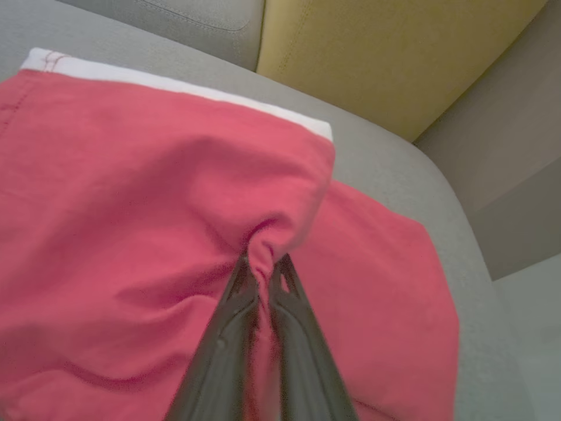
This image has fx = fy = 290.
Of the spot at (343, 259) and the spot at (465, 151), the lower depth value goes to the spot at (343, 259).
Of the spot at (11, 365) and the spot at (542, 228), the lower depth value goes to the spot at (11, 365).
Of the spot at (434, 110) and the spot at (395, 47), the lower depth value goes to the spot at (395, 47).
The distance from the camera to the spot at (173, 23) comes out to 0.437 m.
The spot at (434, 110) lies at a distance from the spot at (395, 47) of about 0.137 m.
